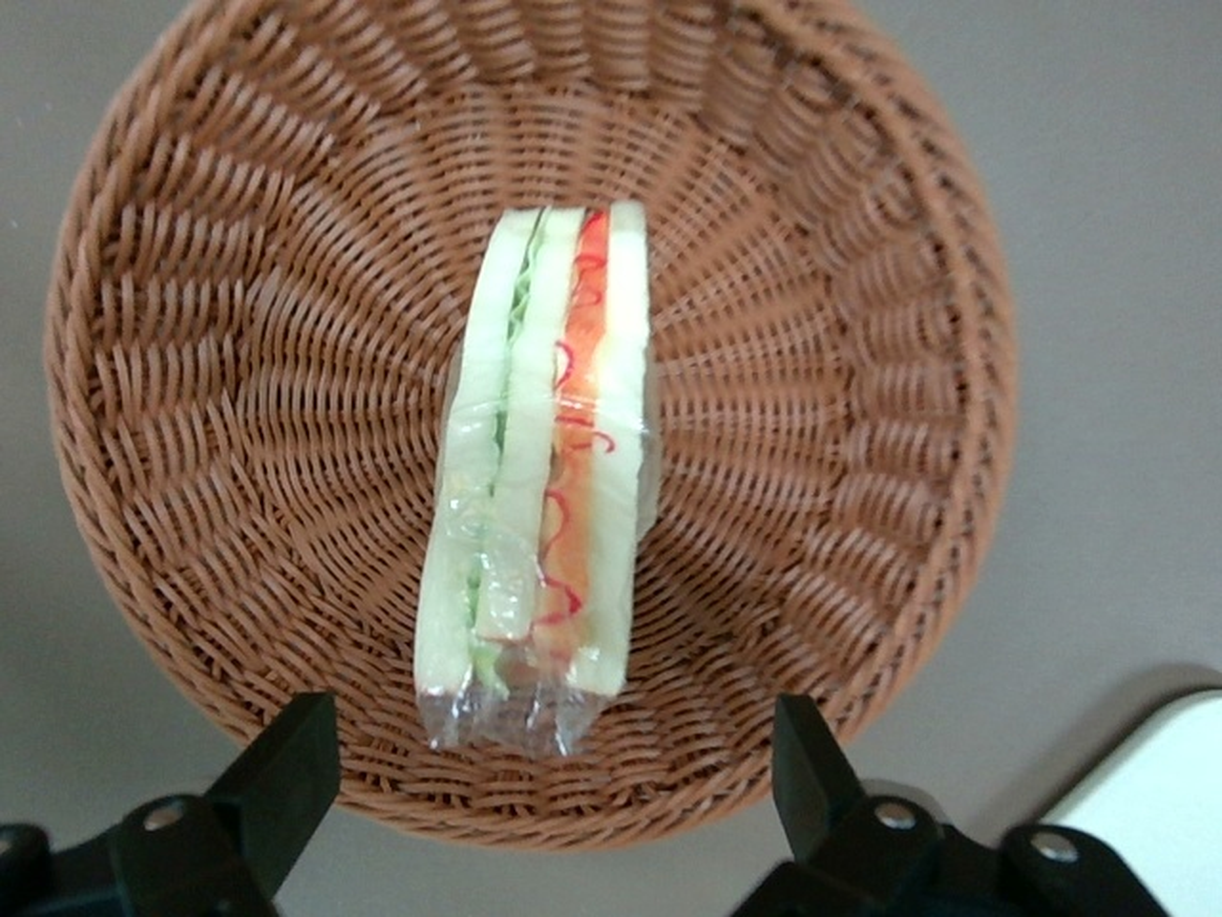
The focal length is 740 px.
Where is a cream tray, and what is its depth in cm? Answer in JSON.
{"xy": [1169, 788], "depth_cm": 30.0}
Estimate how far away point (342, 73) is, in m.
0.23
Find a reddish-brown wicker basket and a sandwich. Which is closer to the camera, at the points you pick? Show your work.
Reddish-brown wicker basket: pixel (212, 383), depth: about 26.3 cm
Sandwich: pixel (539, 461), depth: about 17.7 cm
Depths: 17.7 < 26.3
Answer: sandwich
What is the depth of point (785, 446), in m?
0.26
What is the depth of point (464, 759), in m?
0.27
